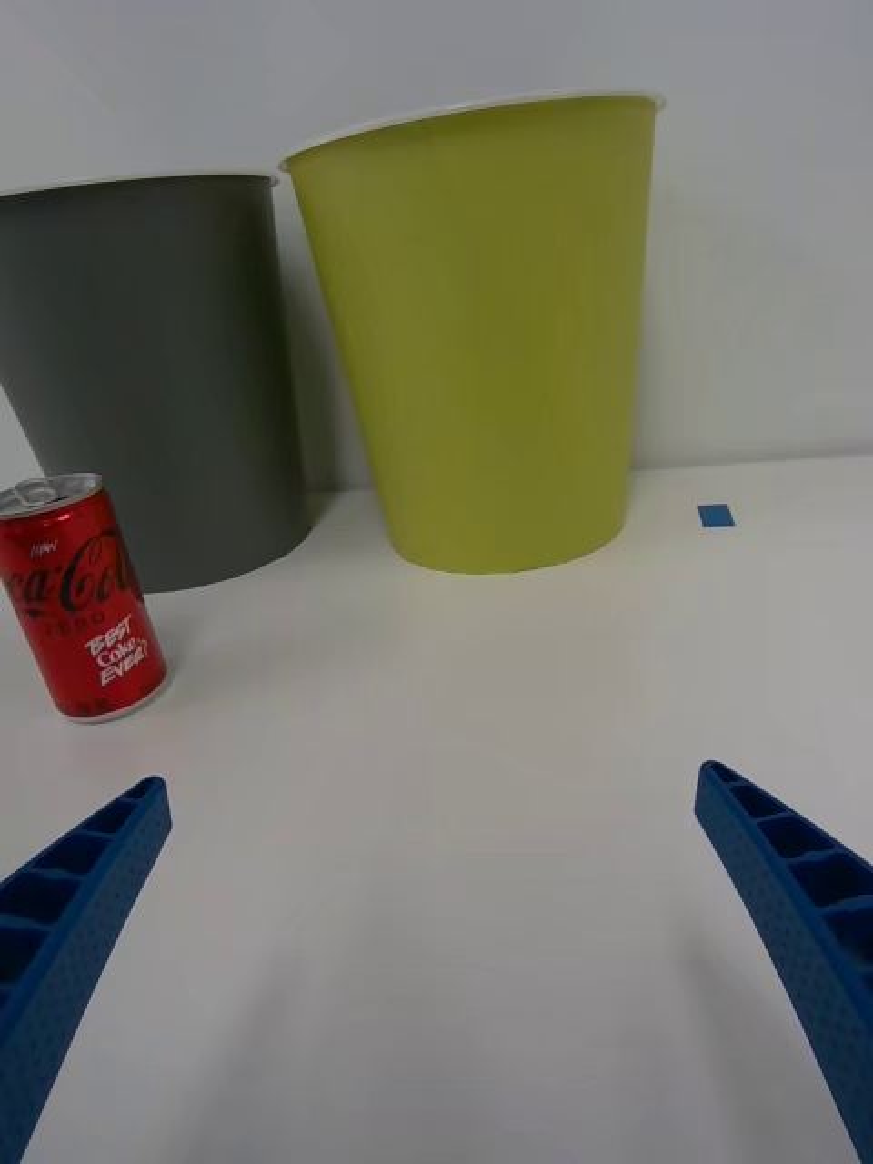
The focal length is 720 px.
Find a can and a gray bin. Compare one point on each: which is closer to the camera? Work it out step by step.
Can: at (79, 597), depth ≈ 30.1 cm
Gray bin: at (171, 366), depth ≈ 39.4 cm
Depths: 30.1 < 39.4
Closer to the camera: can
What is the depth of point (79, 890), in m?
0.118
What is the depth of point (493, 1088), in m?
0.167
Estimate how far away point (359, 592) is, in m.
0.422
